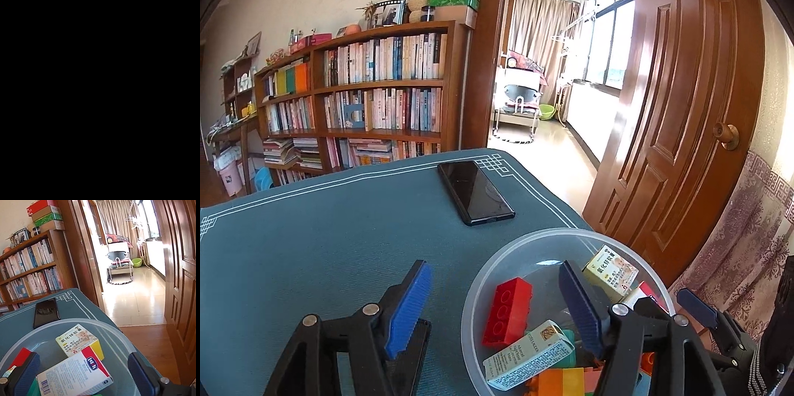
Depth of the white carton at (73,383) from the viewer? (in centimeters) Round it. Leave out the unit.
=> 10
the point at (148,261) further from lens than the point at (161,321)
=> yep
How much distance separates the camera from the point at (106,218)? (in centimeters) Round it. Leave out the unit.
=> 412
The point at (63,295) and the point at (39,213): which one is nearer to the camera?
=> point at (63,295)
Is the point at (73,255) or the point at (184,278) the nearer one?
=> point at (184,278)
